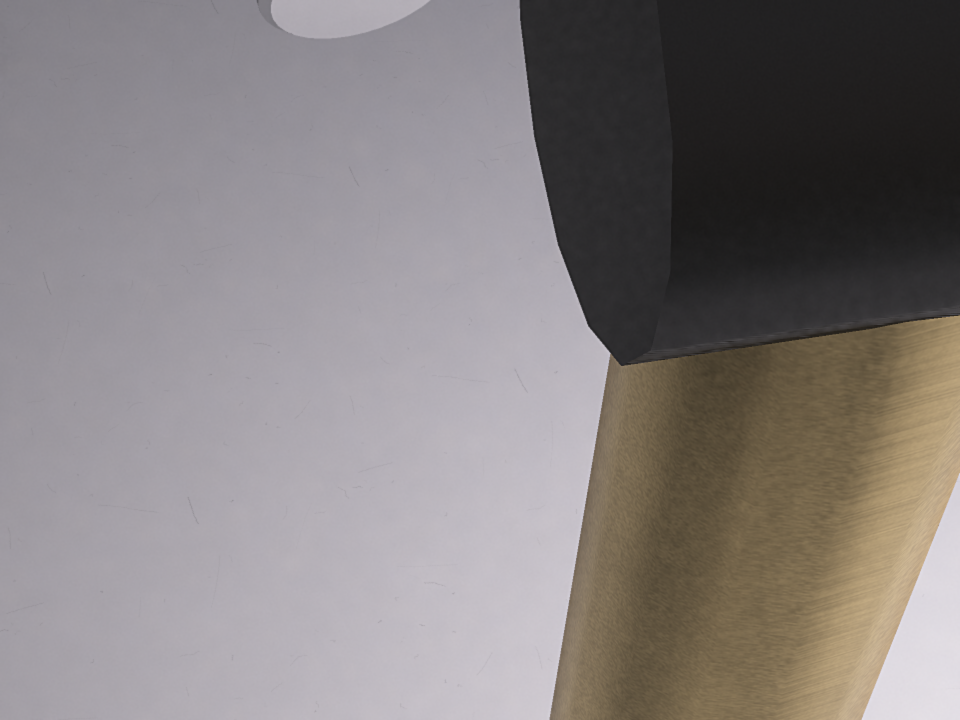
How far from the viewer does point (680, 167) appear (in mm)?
314

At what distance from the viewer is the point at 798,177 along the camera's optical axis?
31.9cm

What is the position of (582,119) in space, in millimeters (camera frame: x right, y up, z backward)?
(16, 38, -361)

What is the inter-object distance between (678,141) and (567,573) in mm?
713

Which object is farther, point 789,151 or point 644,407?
point 644,407

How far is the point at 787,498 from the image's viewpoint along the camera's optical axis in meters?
0.41

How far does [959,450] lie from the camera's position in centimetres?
41.7

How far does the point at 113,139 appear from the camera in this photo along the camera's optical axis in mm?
1220

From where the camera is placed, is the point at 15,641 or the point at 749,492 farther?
the point at 15,641

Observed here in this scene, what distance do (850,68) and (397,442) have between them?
0.76 metres

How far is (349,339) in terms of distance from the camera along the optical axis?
3.661 ft

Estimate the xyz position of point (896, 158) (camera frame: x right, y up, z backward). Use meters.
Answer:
(0.058, 0.028, -0.321)

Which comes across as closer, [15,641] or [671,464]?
[671,464]

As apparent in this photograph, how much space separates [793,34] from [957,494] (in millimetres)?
766

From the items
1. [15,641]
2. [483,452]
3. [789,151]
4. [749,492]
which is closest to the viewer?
[789,151]

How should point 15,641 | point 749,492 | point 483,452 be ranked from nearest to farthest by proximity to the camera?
point 749,492, point 15,641, point 483,452

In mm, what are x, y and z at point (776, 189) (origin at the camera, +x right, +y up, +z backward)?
(41, 24, -319)

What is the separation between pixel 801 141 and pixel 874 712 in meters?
0.68

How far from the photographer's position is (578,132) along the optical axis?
0.36m

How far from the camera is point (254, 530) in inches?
40.47

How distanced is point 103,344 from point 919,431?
29.92 inches

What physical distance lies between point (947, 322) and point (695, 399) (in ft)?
0.16

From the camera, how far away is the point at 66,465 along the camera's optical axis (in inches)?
41.48
